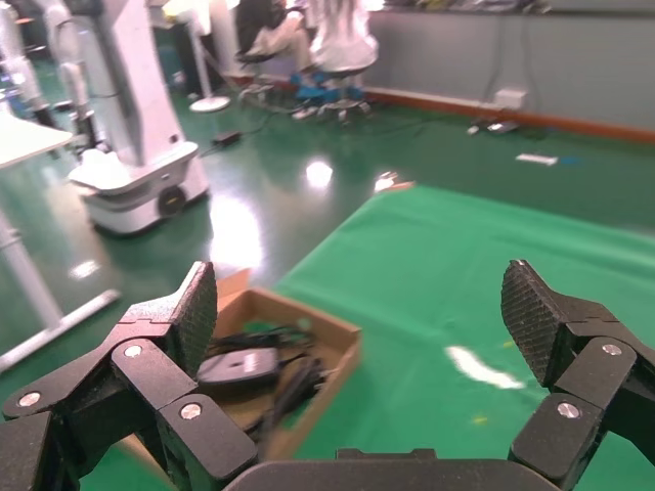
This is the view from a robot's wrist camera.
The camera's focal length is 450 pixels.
How far back from the lens is the spot at pixel (449,269) in cm? Use a full sentence. Answer: The spot at pixel (449,269) lies at roughly 68 cm from the camera.
Let me check the distance from the spot at pixel (2,280) to the spot at pixel (573,207). Report lengths in cm. Use a full sentence. Answer: The spot at pixel (2,280) and the spot at pixel (573,207) sit about 276 cm from each other.
How far away does the spot at pixel (101,90) sit from the point where this was shot in cm? Use a full sentence. Answer: The range from the camera to the spot at pixel (101,90) is 190 cm.
Find which of the spot at pixel (628,103) and the spot at pixel (573,207) lies farther from the camera. Use a full sentence. Answer: Of the spot at pixel (628,103) and the spot at pixel (573,207), the camera is farther from the spot at pixel (628,103).
Can you tell how far the spot at pixel (187,154) is from the camera in cm? Use a full sentence. Answer: The distance from the camera to the spot at pixel (187,154) is 226 cm.
